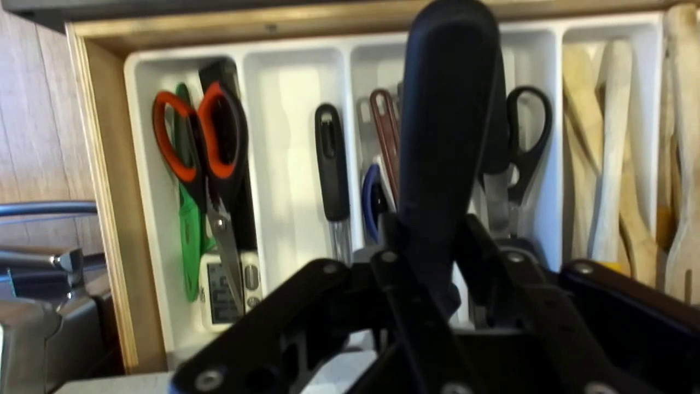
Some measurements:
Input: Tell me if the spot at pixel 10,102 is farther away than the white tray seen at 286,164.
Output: Yes
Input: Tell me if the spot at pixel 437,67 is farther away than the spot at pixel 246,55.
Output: No
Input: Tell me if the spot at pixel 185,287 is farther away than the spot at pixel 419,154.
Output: Yes
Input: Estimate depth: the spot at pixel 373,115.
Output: 379 millimetres
